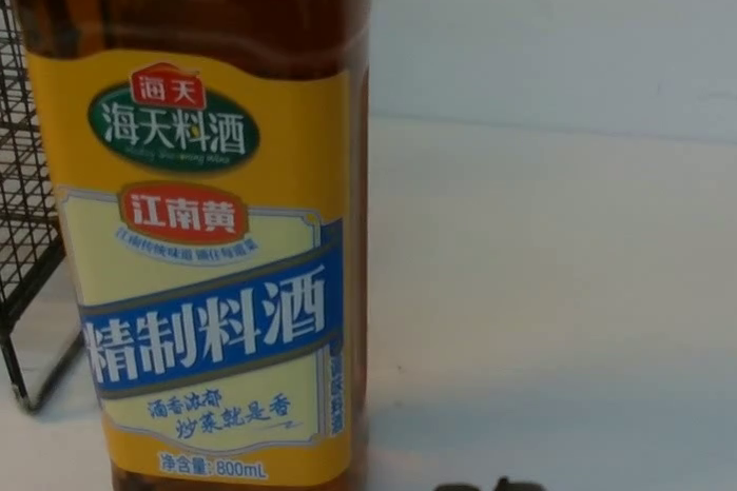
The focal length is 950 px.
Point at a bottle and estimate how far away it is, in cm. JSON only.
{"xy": [192, 12], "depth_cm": 19.7}
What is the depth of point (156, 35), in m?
0.201
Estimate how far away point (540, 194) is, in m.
0.522
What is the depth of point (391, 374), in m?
0.389
